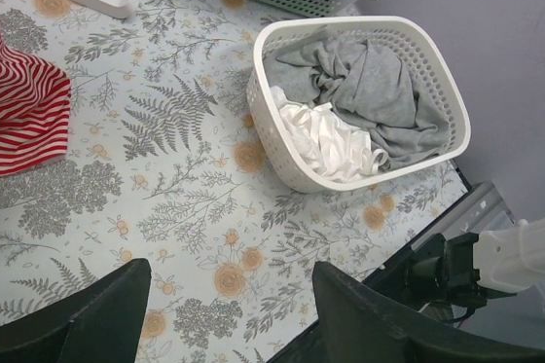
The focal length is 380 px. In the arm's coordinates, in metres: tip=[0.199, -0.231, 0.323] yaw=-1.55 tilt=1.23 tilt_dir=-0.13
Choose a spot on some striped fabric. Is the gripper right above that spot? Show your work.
Striped fabric: pixel (0, 101)
Where the gripper would land: (120, 318)
Error right in the picture ≈ -0.140 m
Error up in the picture ≈ 0.189 m
Picture right, in the arm's axes = (cos(yaw), sin(yaw)) = (cos(-1.55), sin(-1.55)) = (0.021, -1.000)
Picture up, in the arm's axes = (-sin(yaw), cos(yaw)) = (1.000, 0.021)
Move = error right × picture right + error up × picture up = -0.140 × (0.021, -1.000) + 0.189 × (1.000, 0.021) = (0.186, 0.144) m
New position = tip + move = (0.199, -0.231) + (0.186, 0.144) = (0.385, -0.087) m
Distance to move = √(0.186² + 0.144²) = 0.235 m
Lined up (within 0.02 m)? 0.235 ≥ 0.02, so no
